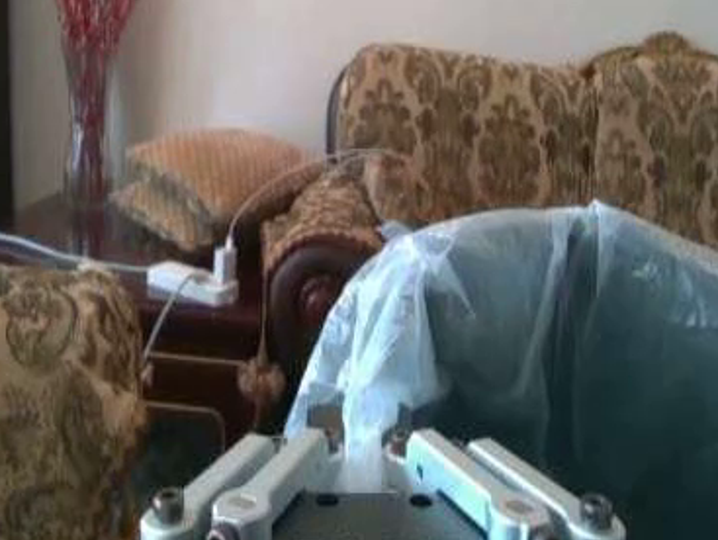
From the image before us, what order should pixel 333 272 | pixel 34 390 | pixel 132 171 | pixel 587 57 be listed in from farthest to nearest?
pixel 587 57
pixel 132 171
pixel 333 272
pixel 34 390

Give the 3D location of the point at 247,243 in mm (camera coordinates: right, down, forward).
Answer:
(-266, -50, 1491)

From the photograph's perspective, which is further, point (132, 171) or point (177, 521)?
point (132, 171)

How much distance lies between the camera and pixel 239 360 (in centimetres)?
134.7

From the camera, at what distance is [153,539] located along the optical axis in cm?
12.7

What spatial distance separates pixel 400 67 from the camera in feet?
5.80

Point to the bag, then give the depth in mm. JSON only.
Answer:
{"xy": [672, 400], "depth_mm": 259}

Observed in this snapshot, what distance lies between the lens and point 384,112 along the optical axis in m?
1.76

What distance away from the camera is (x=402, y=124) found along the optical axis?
176.3 centimetres

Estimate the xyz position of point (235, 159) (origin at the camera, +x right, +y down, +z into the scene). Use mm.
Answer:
(-332, -225, 1673)

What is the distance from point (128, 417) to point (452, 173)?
1175 mm

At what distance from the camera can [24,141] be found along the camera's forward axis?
2.08m

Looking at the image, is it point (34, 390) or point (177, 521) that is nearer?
point (177, 521)

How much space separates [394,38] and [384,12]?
6.8cm

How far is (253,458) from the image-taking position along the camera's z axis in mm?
153

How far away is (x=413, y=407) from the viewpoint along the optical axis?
202 mm

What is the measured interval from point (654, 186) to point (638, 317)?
5.566 ft

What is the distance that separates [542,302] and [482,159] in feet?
5.13
